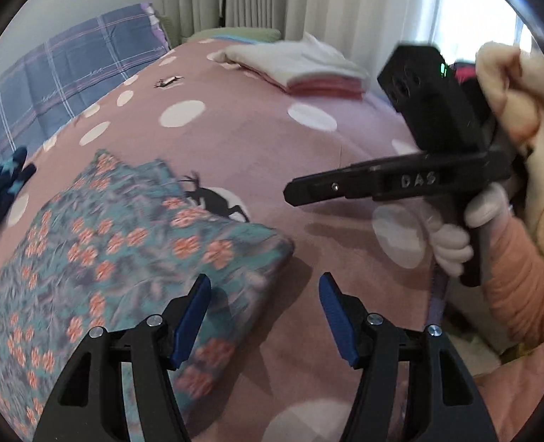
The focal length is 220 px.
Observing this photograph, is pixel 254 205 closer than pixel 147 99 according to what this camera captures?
Yes

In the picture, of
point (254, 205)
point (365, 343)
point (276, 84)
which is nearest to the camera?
point (365, 343)

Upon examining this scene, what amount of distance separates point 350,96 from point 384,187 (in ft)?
1.160

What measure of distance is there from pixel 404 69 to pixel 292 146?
0.499 ft

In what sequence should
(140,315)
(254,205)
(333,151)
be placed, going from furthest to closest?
(333,151) > (254,205) > (140,315)

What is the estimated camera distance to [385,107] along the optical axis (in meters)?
0.436

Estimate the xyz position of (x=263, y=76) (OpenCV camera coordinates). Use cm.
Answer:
(-1.4, -26.1, 33.2)

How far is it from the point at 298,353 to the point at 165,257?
114 millimetres

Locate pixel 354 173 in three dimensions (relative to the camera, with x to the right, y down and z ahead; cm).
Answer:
(4.9, -2.8, 12.2)

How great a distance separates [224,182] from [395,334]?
186 millimetres

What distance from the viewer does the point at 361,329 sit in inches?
2.82

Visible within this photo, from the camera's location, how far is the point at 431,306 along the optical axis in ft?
0.481

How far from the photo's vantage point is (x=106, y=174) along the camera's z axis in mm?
191

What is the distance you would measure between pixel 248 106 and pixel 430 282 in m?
0.308

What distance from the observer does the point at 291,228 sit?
0.598 feet

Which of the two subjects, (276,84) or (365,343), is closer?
(365,343)

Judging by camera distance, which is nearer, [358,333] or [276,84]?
[358,333]

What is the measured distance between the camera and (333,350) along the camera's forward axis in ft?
0.395

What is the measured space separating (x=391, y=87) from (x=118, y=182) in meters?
0.276

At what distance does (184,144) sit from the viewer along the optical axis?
23.3 centimetres

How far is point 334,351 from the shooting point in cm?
12.0

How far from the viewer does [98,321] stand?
10.9 centimetres

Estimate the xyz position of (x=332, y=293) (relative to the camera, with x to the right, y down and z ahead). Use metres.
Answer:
(0.029, 0.035, 0.099)
